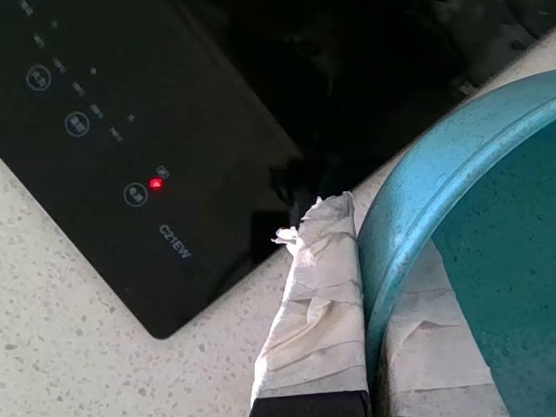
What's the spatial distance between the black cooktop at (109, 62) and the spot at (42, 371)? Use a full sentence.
As the crow flies, the black cooktop at (109, 62) to the spot at (42, 371) is 6.9 inches.
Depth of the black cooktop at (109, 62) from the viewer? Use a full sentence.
The distance between the lens and the black cooktop at (109, 62) is 11.3 inches.
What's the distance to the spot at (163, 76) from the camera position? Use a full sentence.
The z-distance from the camera to the spot at (163, 76) is 11.3 inches.
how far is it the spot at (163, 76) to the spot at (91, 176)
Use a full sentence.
A string stretched from the spot at (163, 76) to the spot at (91, 176) would measure 2.6 inches.
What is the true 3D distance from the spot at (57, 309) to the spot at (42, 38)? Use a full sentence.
The straight-line distance between the spot at (57, 309) and the spot at (42, 38) is 5.7 inches.
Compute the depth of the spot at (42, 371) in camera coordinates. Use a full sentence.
The spot at (42, 371) lies at roughly 11.7 inches from the camera.
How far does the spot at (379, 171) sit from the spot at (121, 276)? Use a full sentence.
The distance of the spot at (121, 276) from the spot at (379, 171) is about 6.0 inches.
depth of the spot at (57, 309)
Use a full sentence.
From the look of it, the spot at (57, 309) is 11.7 inches from the camera.
